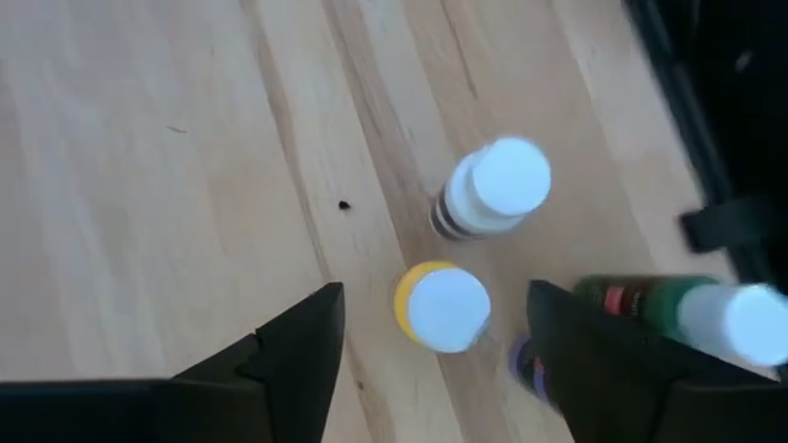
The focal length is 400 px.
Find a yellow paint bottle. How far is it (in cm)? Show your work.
Location: (440, 305)
Opposite edges: (421, 344), (459, 268)
Span in pixels = sqrt((459 - 421)^2 + (344 - 268)^2) = 85 px
Real span: about 2.7 cm
Depth = focal length * real span / span in pixels = 400 * 2.7 / 85 = 12.7 cm
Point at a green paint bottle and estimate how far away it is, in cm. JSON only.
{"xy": [683, 307], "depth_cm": 14.6}
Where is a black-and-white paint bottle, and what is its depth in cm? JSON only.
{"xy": [485, 191], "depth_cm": 12.9}
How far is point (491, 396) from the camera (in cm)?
22.0
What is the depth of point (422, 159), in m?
0.233
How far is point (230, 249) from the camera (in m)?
0.220
